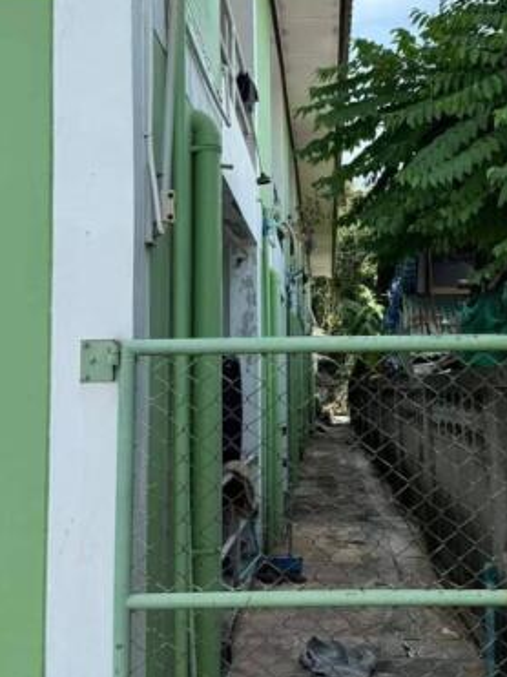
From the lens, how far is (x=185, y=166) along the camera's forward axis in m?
2.86

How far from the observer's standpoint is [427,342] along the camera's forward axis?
2.12 metres

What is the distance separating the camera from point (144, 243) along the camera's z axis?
7.89ft

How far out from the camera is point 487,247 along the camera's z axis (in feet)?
10.9

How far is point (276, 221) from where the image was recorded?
28.5 ft

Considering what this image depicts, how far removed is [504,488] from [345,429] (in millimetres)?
15447

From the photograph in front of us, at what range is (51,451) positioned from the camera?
2.25 m

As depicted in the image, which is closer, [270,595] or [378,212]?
[270,595]

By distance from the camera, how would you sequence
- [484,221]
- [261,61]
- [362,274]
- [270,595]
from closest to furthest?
1. [270,595]
2. [484,221]
3. [261,61]
4. [362,274]

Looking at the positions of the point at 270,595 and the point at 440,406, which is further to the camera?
the point at 440,406

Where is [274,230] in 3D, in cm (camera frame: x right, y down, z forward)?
(24, -124, 831)

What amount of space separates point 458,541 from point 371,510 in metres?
2.79

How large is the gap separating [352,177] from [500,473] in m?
1.82

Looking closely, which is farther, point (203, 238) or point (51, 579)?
point (203, 238)

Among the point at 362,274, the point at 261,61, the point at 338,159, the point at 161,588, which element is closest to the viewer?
the point at 161,588

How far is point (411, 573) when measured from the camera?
19.0ft

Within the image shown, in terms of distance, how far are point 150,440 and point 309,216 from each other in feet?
48.0

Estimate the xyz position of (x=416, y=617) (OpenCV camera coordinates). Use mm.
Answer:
(1055, 1784, 4814)

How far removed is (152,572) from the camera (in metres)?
2.52

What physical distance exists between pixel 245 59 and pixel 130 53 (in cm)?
430

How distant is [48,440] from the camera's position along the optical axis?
2258 millimetres

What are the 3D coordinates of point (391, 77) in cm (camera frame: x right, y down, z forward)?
(66, -126, 344)

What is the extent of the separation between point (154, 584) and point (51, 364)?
833 mm
